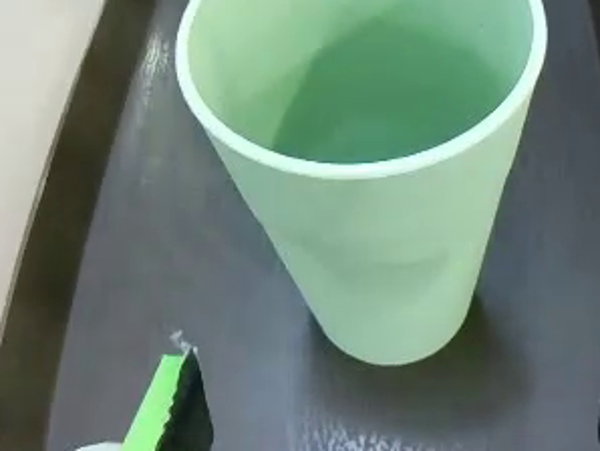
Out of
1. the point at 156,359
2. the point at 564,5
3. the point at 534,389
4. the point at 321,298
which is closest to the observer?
the point at 321,298

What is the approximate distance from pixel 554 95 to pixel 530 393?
0.492ft

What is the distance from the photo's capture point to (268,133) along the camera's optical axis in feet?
0.754

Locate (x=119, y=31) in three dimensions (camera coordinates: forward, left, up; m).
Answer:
(0.390, 0.102, 0.106)

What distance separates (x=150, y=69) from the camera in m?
0.389

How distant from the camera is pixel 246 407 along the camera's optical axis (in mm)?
289

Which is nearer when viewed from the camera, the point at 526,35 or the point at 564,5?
the point at 526,35

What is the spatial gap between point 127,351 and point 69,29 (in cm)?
22.0

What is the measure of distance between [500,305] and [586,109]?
0.112 metres

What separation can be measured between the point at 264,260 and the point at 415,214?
0.537 feet

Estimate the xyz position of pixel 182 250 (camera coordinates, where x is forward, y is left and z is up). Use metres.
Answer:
(0.330, 0.054, -0.012)

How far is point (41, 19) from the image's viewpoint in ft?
1.431

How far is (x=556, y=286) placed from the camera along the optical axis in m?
0.290

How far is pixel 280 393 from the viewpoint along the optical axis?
29.0 centimetres

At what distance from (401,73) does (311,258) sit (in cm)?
7.3

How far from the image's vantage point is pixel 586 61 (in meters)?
0.344

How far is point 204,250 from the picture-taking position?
1.075ft

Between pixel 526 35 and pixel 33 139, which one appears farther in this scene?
pixel 33 139

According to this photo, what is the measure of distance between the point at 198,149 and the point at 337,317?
14.5 centimetres

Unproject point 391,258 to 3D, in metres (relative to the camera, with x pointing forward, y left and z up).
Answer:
(0.182, -0.023, -0.008)

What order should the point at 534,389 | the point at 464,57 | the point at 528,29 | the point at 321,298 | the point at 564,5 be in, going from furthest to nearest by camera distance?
1. the point at 564,5
2. the point at 534,389
3. the point at 321,298
4. the point at 464,57
5. the point at 528,29

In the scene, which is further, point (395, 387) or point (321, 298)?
point (395, 387)

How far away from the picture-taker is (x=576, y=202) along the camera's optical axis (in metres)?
0.307
